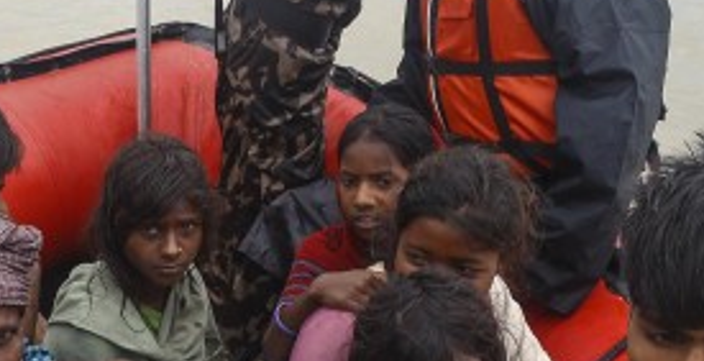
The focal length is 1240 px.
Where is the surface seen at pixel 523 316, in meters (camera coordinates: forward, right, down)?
(2.42, 0.32, 0.26)

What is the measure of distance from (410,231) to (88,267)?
24.9 inches

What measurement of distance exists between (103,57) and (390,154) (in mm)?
1170

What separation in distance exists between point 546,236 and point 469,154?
42cm

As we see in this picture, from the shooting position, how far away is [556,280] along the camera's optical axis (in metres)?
2.57

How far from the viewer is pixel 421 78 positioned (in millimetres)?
2997

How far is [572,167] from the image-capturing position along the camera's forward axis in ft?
8.47

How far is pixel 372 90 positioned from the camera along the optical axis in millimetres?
3439

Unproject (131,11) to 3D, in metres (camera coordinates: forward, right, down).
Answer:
(9.71, -1.74, -1.35)

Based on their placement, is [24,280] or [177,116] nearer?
[24,280]

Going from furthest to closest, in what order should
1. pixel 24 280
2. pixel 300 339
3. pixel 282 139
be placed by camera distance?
pixel 282 139
pixel 300 339
pixel 24 280

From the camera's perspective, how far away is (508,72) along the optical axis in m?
2.70

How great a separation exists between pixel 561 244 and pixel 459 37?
52 centimetres

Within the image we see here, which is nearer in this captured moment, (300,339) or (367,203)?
(300,339)

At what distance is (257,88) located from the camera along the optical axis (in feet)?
9.86

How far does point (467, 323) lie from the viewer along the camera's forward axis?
1814mm

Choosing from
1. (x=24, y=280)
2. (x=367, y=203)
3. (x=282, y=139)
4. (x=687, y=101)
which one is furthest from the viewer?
(x=687, y=101)

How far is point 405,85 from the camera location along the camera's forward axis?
120 inches

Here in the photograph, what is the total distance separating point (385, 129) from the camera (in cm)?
254

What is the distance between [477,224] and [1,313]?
90 cm

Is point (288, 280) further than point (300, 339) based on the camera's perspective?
Yes

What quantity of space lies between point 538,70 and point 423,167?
60 centimetres

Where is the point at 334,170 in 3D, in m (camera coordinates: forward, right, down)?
(3.23, -0.05, -0.03)
